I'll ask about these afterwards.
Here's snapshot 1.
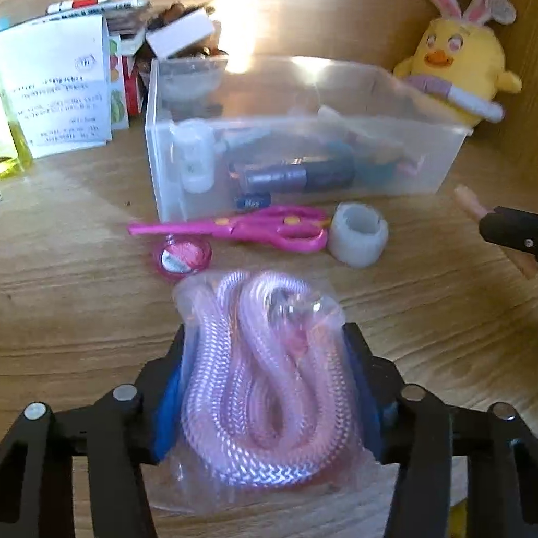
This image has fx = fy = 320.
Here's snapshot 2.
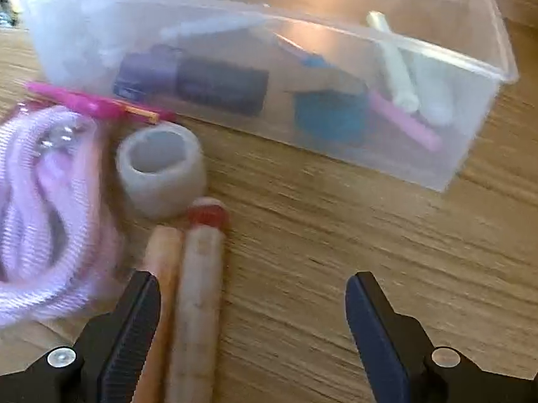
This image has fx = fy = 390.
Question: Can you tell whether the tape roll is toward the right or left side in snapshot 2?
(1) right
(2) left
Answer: (2)

